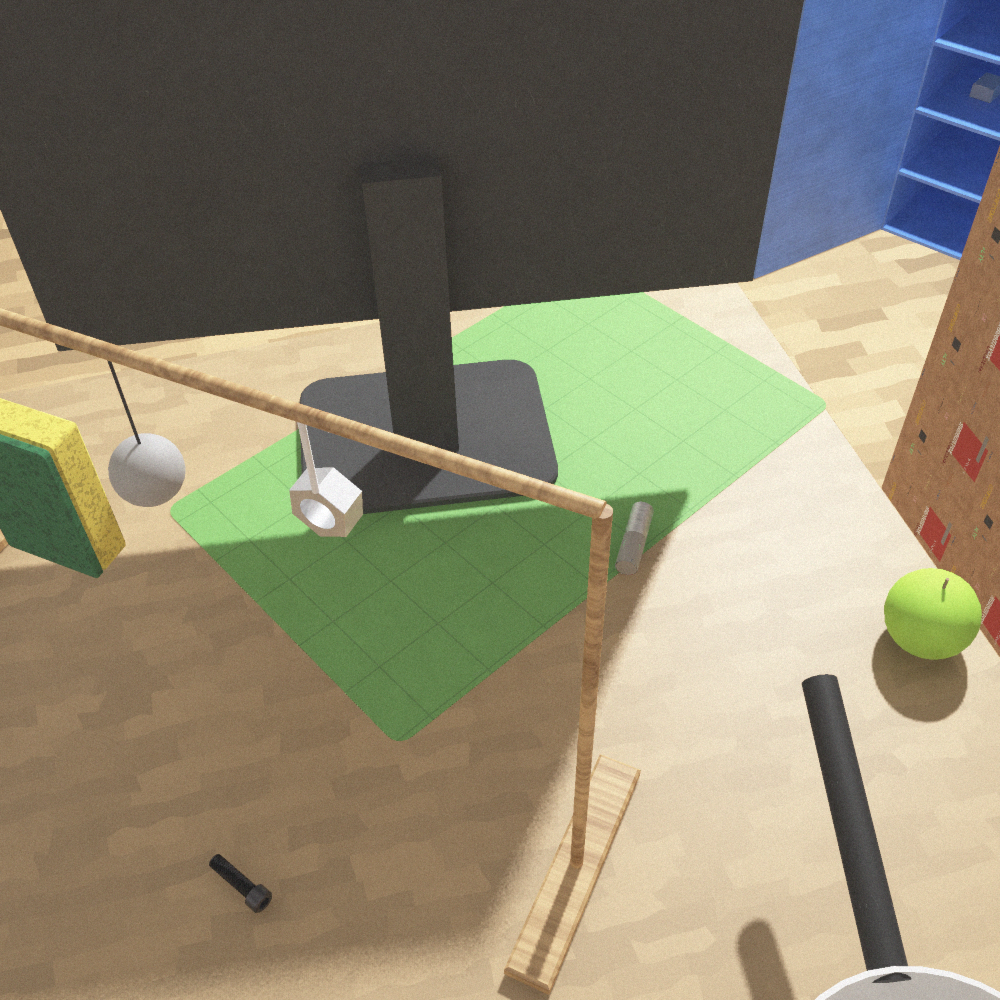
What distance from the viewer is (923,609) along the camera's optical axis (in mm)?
792

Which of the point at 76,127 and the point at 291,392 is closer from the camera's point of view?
the point at 76,127

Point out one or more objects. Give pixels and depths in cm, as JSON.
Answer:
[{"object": "monitor", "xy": [386, 184], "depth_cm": 77.1}, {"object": "bolt", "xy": [242, 884], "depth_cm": 71.1}]

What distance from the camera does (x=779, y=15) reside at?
74.7 centimetres

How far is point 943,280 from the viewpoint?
232.0cm

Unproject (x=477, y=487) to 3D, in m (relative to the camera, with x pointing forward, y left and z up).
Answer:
(0.942, 0.019, 0.011)

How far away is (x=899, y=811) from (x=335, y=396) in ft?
1.923

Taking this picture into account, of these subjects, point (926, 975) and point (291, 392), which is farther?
point (291, 392)

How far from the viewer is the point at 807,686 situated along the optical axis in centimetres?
67.7

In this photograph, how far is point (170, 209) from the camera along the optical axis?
2.597 ft

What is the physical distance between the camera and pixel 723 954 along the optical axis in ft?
2.257

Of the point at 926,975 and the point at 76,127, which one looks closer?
the point at 926,975

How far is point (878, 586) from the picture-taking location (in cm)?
87.7

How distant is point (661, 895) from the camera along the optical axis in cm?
71.4

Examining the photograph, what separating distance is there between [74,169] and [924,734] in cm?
70.9

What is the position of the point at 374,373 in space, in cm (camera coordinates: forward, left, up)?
(104.2, 11.8, 11.8)

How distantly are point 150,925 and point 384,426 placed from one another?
0.457m

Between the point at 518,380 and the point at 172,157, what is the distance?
382 millimetres
